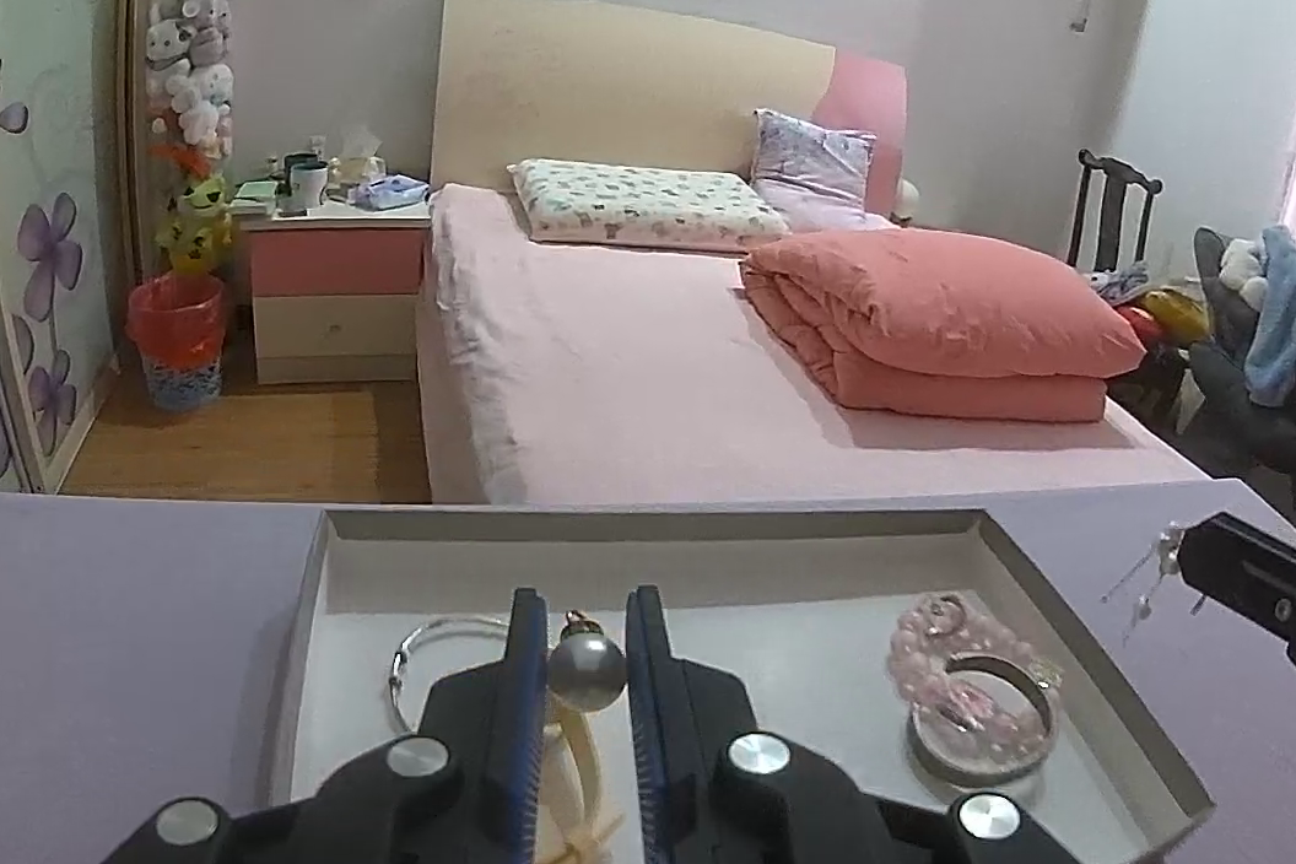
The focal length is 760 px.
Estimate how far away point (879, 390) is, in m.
1.195
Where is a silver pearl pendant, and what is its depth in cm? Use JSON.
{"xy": [586, 665], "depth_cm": 11.9}
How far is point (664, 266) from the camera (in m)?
1.665
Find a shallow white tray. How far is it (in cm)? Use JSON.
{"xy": [776, 599], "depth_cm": 33.0}
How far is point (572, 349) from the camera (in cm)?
125.7
